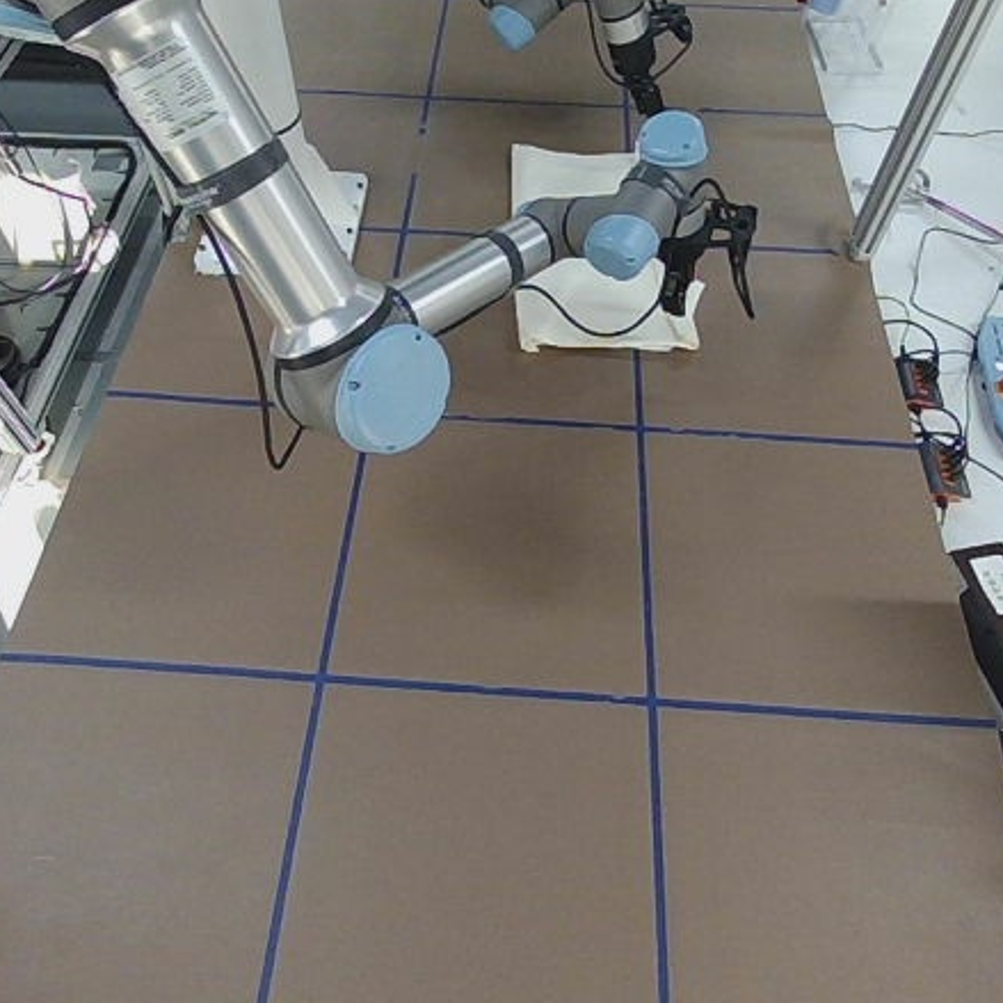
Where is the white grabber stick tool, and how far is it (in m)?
(919, 186), 1.666 m
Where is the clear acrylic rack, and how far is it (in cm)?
(851, 39), 197.5 cm
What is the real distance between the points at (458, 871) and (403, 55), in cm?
156.3
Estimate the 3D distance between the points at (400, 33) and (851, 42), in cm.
105.0
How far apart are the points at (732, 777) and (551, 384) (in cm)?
59.6
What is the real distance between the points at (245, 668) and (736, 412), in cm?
77.1
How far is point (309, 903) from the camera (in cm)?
88.2
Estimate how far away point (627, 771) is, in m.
0.958
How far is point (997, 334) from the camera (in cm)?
144.0
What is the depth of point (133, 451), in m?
1.203
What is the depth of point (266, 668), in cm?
102.5
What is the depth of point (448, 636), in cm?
105.1
